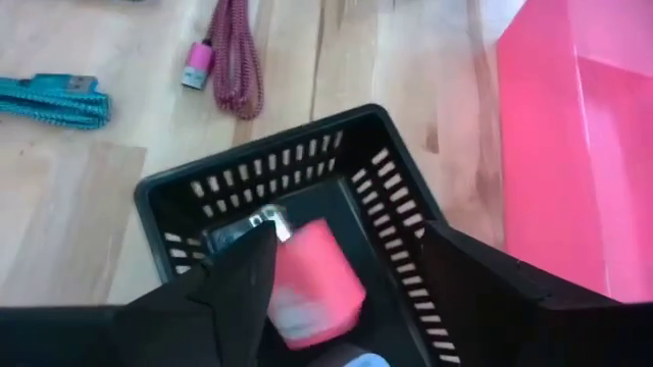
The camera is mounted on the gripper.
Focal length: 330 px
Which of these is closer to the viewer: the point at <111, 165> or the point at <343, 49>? point at <111, 165>
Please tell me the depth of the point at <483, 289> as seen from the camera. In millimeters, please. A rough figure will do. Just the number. 74
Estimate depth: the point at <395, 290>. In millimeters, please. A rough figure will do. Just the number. 177
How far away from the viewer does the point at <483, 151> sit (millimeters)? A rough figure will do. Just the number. 227
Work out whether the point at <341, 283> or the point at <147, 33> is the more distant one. point at <147, 33>
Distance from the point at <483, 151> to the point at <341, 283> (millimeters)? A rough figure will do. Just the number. 148
